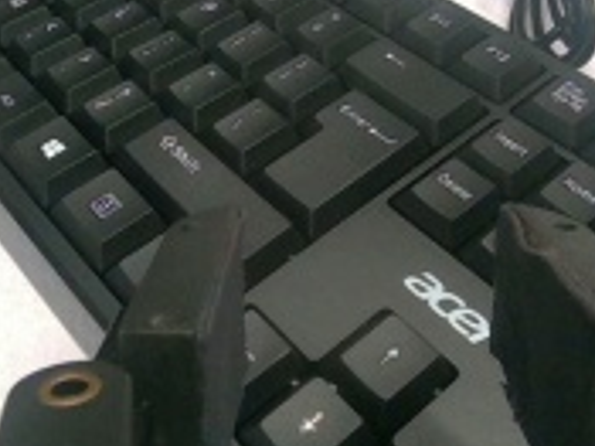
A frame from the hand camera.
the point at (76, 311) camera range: 16 cm
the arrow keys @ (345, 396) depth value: 13 cm
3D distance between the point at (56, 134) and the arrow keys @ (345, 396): 9 cm
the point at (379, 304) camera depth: 14 cm
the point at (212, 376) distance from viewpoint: 8 cm
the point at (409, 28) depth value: 19 cm
